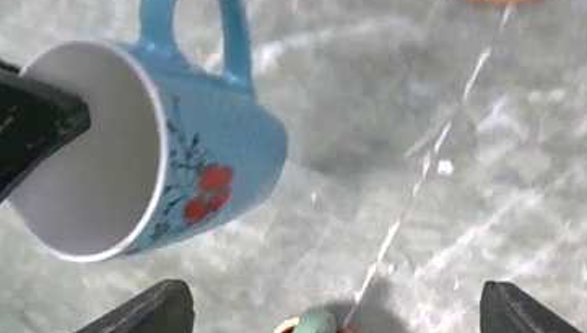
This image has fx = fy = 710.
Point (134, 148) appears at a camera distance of 0.312 m.
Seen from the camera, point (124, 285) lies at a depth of 0.455 m.
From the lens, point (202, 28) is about 0.429 m away.
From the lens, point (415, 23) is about 0.367 m away.
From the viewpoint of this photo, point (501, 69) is 0.346 m away.
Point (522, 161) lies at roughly 0.340 m from the camera.
